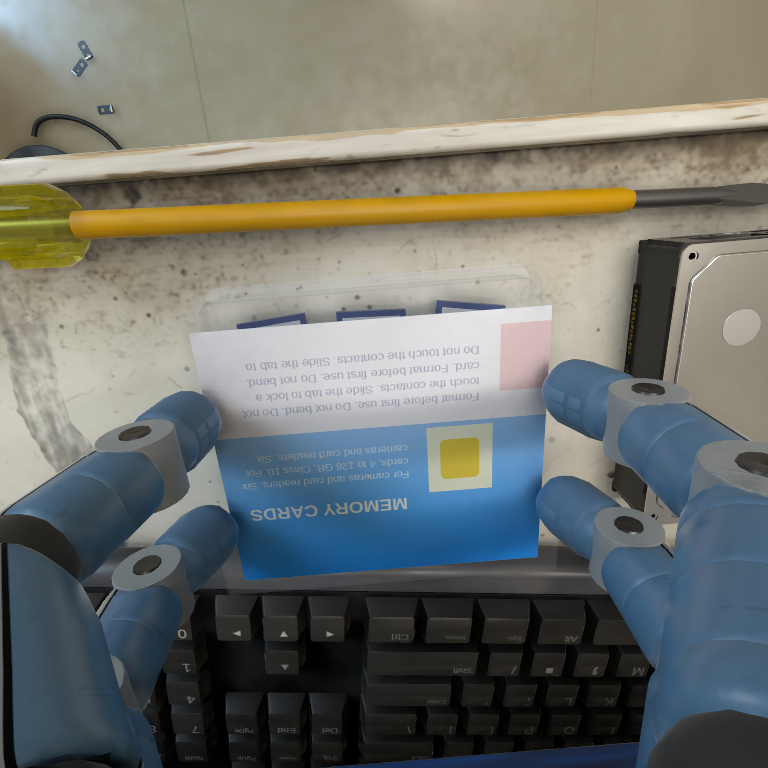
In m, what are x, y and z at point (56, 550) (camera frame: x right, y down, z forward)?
(-0.051, 0.026, 0.072)

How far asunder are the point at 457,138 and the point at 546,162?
0.032 meters

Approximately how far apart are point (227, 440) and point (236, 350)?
28mm

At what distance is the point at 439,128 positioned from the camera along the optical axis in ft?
0.459

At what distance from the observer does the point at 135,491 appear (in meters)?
0.090

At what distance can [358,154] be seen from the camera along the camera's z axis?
0.142m

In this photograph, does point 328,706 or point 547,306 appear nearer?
point 547,306

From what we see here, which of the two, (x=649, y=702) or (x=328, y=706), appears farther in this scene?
(x=328, y=706)

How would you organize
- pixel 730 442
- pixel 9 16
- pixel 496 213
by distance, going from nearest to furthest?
pixel 730 442 → pixel 496 213 → pixel 9 16

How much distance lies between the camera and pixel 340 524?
5.78 inches

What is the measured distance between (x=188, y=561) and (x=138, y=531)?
93 mm

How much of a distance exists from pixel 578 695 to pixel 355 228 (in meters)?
0.223

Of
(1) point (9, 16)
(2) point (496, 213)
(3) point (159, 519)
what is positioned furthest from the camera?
(1) point (9, 16)

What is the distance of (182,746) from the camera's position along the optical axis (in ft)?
0.674

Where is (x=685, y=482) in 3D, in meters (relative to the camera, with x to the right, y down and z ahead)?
(0.052, 0.017, 0.079)

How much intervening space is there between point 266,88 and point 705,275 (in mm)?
754

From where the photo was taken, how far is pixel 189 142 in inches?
28.52

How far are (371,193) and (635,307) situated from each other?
10.1 cm

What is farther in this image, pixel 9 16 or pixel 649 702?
pixel 9 16

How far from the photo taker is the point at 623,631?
18.9 cm

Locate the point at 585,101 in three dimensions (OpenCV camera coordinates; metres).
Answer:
(0.315, -0.442, 0.720)

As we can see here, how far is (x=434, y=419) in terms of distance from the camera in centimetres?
13.5

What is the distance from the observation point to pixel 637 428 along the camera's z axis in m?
0.094
